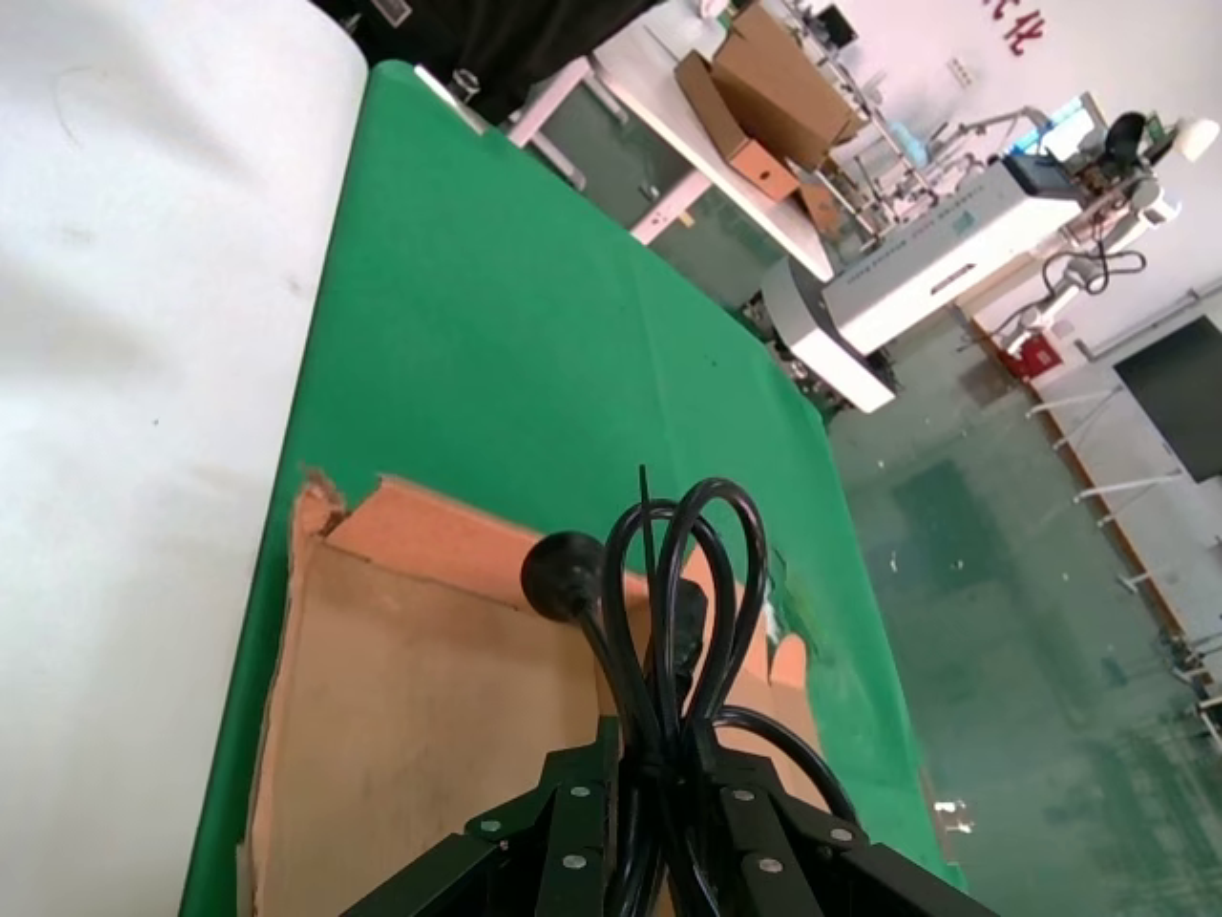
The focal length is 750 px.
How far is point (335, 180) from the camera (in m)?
0.487
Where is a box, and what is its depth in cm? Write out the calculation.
Location: (739, 151)
Edge pixels: (679, 66), (783, 198)
Apparent size = √((783 − 679)² + (198 − 66)²) = 168 px
Real size ≈ 28.0 cm
Distance from the camera = focal length × real size ÷ apparent size = 750 × 28.0 ÷ 168 = 125.0 cm
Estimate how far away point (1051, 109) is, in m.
5.223
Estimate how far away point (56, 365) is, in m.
0.293
